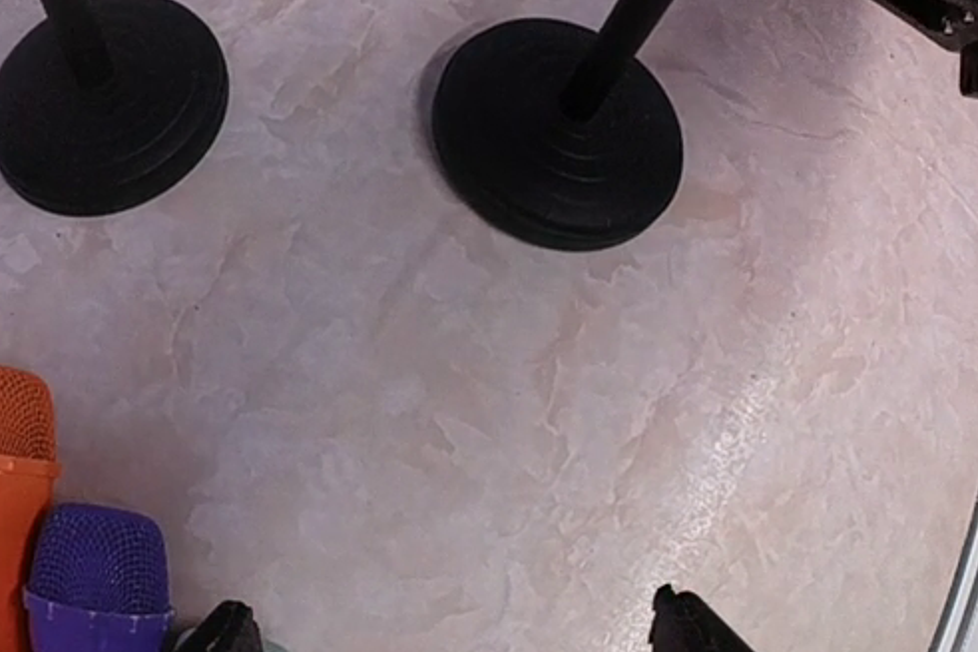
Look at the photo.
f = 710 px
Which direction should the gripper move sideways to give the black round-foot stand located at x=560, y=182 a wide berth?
left

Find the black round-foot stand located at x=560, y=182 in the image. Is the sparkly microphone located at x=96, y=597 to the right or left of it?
left

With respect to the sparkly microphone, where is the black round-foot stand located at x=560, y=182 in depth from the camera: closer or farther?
farther

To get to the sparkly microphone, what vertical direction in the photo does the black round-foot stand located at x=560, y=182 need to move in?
down

